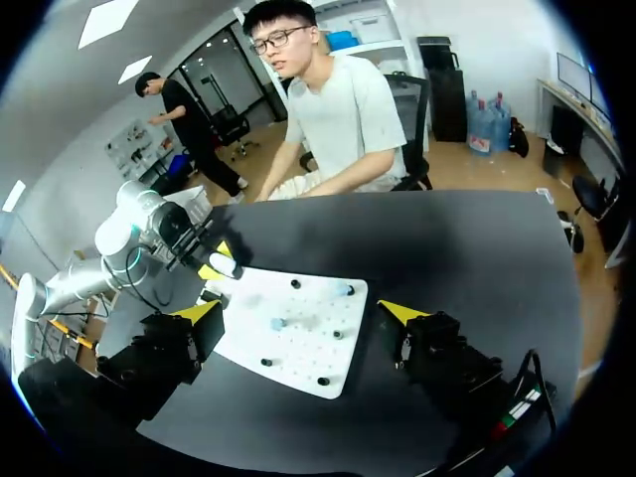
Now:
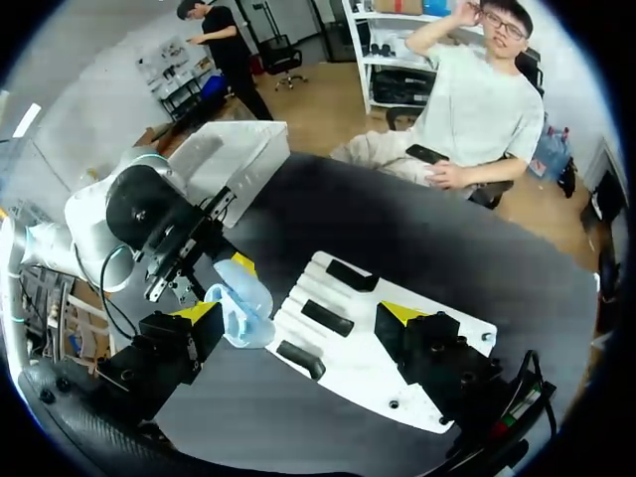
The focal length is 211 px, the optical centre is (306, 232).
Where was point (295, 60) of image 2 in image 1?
[244, 127]
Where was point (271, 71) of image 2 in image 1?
[225, 142]
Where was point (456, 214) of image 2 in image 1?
[319, 208]
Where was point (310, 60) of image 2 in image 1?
[259, 124]
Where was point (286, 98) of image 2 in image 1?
[244, 165]
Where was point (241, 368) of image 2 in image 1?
hidden
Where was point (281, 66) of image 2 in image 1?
[233, 135]
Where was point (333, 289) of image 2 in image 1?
[225, 285]
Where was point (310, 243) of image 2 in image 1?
hidden
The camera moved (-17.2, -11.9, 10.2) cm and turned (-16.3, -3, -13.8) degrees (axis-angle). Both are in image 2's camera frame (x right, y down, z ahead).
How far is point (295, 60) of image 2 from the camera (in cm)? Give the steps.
In image 1: (244, 127)
Lens distortion: too large to triangulate
Depth ≈ 217.7 cm
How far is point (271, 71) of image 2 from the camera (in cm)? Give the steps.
In image 1: (225, 142)
Lens distortion: too large to triangulate
Depth ≈ 229.9 cm
